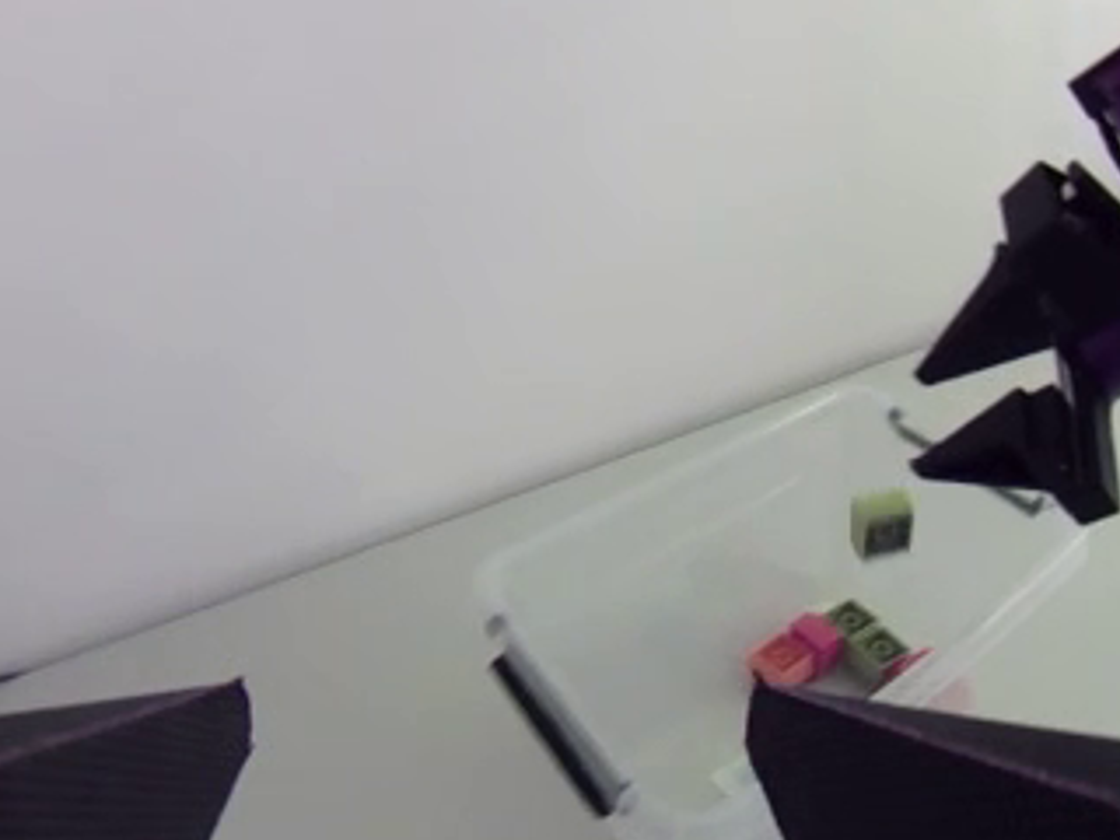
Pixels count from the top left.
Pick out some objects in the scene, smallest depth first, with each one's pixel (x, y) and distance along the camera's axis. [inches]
green cube: [880, 523]; 15.4 in
green cube: [873, 656]; 18.7 in
pink block: [778, 659]; 19.5 in

